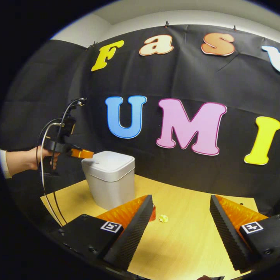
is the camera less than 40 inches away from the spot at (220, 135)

yes

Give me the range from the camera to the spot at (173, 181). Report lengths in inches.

About 30 inches from the camera.

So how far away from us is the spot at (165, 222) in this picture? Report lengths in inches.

18 inches.

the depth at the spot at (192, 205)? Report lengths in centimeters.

The camera is 56 centimeters from the spot at (192, 205).

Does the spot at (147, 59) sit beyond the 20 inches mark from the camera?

yes

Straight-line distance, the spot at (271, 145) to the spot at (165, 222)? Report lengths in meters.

Straight line: 0.70 meters.

